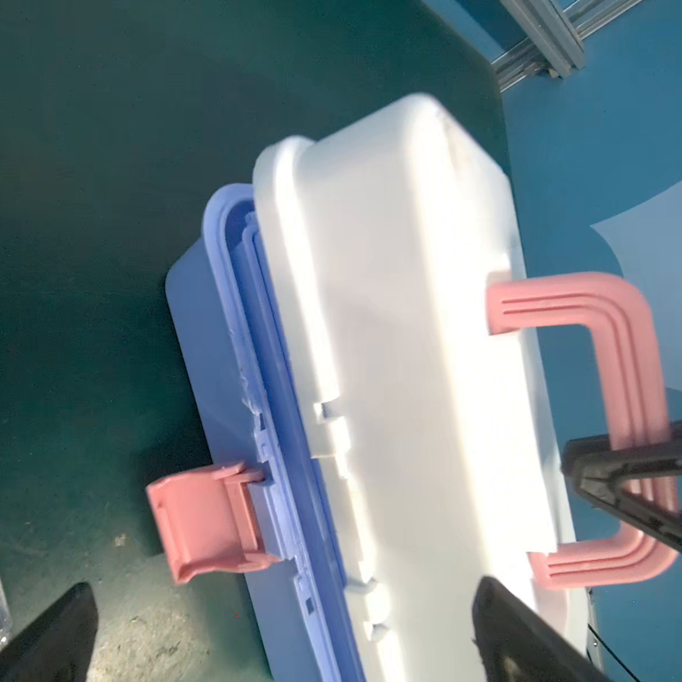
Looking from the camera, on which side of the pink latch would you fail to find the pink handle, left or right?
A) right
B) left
B) left
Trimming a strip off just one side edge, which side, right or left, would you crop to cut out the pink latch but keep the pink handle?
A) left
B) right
A) left
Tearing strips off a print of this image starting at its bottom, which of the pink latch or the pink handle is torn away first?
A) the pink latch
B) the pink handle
A) the pink latch
